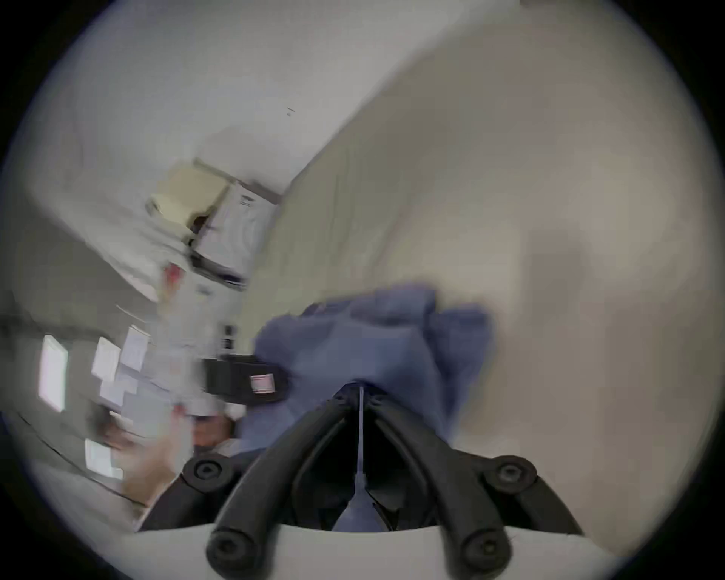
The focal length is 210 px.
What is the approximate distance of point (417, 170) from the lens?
0.25 m

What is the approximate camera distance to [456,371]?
12.8 centimetres

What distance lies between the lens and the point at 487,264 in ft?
0.47

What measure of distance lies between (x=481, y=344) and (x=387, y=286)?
3.91 inches

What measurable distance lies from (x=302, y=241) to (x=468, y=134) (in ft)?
1.10

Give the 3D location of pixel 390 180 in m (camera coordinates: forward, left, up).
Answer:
(0.281, -0.040, 0.158)

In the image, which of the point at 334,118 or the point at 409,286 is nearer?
the point at 409,286

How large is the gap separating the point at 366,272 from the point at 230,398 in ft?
0.65

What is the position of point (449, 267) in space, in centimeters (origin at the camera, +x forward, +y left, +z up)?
(16.3, -7.0, 1.8)

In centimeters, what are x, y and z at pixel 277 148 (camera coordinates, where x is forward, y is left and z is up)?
(107.3, 52.3, 87.5)

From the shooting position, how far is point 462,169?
0.639ft

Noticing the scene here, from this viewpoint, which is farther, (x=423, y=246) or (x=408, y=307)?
(x=423, y=246)

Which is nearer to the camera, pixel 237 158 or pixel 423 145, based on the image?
pixel 423 145

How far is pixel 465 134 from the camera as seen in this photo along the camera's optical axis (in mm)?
214

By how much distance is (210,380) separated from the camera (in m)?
0.17

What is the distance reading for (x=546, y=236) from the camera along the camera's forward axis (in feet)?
0.38

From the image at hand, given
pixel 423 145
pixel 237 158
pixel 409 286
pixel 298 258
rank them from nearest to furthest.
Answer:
pixel 409 286, pixel 423 145, pixel 298 258, pixel 237 158

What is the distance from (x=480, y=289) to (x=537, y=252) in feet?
0.17

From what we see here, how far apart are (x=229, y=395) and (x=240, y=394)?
0.01 metres

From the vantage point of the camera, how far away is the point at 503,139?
0.546ft

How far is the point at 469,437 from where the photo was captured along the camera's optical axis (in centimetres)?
10.5

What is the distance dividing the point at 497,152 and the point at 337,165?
448 millimetres

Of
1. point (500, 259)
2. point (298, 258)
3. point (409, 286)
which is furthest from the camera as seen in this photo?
point (298, 258)
